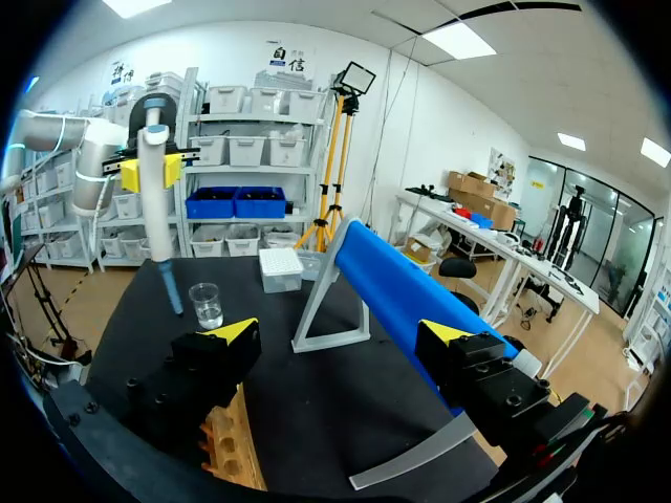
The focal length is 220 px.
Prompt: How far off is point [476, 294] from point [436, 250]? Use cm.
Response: Straight line: 76 centimeters.

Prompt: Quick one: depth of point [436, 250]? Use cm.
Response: That's 259 centimeters.

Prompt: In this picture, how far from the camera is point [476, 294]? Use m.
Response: Its depth is about 2.10 meters.

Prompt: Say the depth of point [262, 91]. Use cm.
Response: Maybe 134 centimeters.

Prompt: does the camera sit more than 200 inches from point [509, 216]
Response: No.

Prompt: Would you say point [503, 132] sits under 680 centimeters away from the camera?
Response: Yes.

